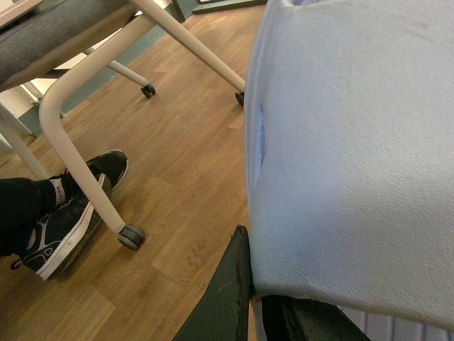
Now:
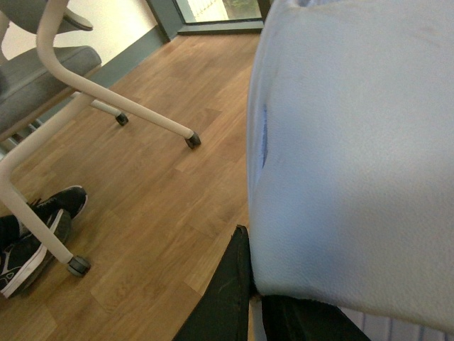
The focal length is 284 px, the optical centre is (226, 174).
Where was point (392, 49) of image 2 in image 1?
moved
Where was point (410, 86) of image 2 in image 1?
moved
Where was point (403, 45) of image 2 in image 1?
moved
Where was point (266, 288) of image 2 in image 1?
on the gripper
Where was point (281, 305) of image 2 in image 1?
on the gripper
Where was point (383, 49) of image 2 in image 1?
moved
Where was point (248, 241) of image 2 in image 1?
on the gripper
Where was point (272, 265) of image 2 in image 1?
on the gripper
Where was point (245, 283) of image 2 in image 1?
on the gripper
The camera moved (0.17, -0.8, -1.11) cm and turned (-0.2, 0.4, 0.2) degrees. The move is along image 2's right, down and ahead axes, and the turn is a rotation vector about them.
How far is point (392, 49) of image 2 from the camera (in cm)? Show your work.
Match in image 1: it moved, so can't triangulate
Depth by eye ~ 7.6 cm
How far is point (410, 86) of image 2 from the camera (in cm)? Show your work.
Match in image 1: it moved, so can't triangulate
Depth by eye ~ 6.9 cm
